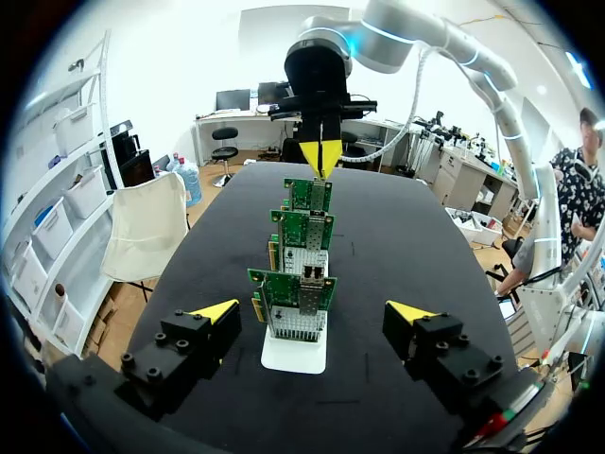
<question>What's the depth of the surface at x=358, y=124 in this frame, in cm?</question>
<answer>About 238.2 cm.</answer>
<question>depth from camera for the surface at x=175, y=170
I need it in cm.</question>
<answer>About 151.3 cm.</answer>
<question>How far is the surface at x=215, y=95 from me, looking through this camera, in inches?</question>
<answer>About 91.4 in.</answer>
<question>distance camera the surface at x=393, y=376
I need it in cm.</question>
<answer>About 19.3 cm.</answer>
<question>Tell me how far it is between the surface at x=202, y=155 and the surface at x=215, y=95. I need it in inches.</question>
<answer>About 41.1 in.</answer>
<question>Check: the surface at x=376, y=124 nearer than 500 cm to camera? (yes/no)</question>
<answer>Yes.</answer>
